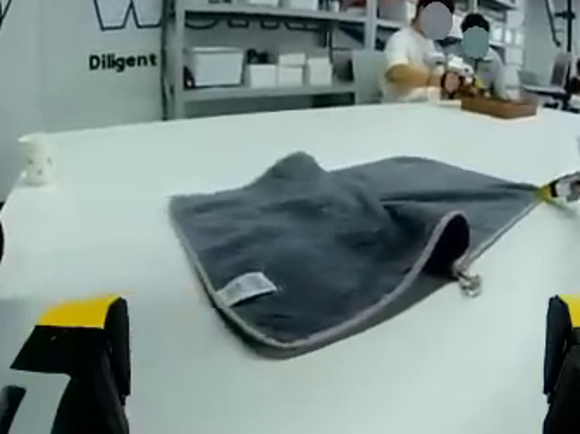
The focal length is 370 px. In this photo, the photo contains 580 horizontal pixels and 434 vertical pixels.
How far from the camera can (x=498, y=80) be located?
212.3cm

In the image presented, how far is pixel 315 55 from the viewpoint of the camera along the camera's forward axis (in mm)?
3036

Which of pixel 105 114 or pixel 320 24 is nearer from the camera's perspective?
pixel 105 114

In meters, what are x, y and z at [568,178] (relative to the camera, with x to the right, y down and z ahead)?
(0.440, -0.040, 0.455)

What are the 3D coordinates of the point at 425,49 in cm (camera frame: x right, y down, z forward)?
(73.6, -89.6, 172.6)

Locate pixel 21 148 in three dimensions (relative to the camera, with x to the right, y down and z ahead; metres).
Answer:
(-0.495, -0.091, 0.526)

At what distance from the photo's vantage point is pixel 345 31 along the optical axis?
10.265 ft

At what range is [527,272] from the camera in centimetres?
34.9

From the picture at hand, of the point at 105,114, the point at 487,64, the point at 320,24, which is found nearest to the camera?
the point at 487,64

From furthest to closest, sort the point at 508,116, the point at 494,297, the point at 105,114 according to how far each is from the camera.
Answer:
1. the point at 105,114
2. the point at 508,116
3. the point at 494,297

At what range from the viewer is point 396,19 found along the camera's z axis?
9.302 ft

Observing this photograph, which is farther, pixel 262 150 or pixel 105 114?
pixel 105 114

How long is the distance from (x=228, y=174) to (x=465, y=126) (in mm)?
861

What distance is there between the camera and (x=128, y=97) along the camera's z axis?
8.098 ft

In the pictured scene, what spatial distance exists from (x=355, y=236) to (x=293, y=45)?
2994 millimetres

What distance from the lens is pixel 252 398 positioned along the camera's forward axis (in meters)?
0.24

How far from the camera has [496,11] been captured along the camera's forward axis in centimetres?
372.8

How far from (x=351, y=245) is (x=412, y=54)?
1.66 m

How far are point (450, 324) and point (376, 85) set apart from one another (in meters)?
1.96

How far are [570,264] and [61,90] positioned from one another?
285.0 centimetres

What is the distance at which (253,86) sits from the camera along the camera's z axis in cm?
252.1

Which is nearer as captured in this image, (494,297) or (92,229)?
(494,297)

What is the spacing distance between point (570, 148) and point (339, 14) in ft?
6.92
